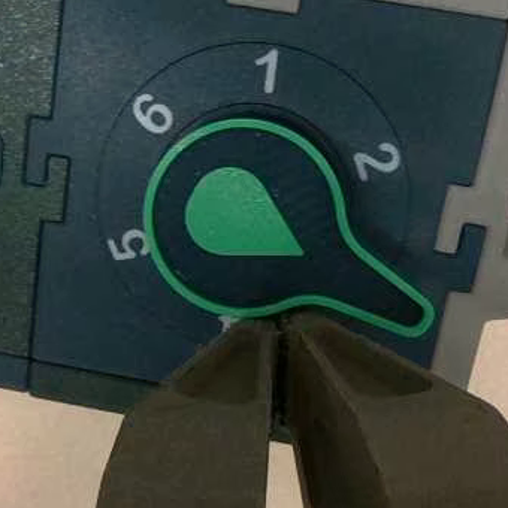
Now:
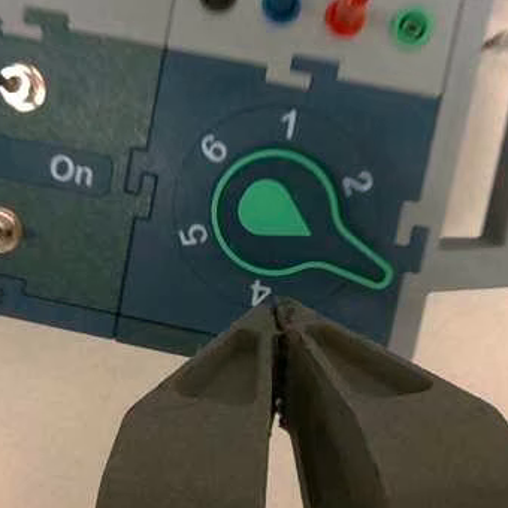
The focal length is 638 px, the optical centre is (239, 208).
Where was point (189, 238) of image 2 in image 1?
[123, 250]
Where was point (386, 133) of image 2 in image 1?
[421, 80]
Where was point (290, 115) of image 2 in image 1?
[269, 57]
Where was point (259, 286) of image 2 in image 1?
[230, 318]
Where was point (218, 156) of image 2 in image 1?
[160, 125]
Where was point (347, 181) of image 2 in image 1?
[361, 158]
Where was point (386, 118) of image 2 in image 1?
[421, 56]
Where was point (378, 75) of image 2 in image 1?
out of view
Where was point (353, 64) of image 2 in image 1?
out of view
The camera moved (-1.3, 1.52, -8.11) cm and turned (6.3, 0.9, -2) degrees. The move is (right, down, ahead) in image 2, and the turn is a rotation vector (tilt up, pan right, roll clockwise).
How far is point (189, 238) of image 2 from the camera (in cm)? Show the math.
Same point in image 1: (123, 250)
Lens distortion: small
With the camera's turn undone = (123, 250) rotated by (-6.3, -0.9, 2) degrees = (108, 317)
Parallax in x = 108 − 189 = -81 px
Pixels from centre = 108 − 239 = -131 px
Depth = (focal length × move right − pixels from centre × move ahead) / parallax = (638 × (-1.3) − (-131) × (-8.11)) / (-81) = (-829.4 − 1062.41) / (-81) = -1891.81 / (-81) = 23.4 cm
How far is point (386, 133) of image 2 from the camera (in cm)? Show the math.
Same point in image 1: (421, 80)
Lens distortion: small
With the camera's turn undone = (421, 80) rotated by (-6.3, -0.9, 2) degrees = (411, 158)
Parallax in x = 411 − 386 = 25 px
Pixels from centre = 411 − 239 = 172 px
Depth = (focal length × move right − pixels from centre × move ahead) / parallax = (638 × (-1.3) − 172 × (-8.11)) / 25 = (-829.4 − (-1394.92)) / 25 = 565.52 / 25 = 22.6 cm
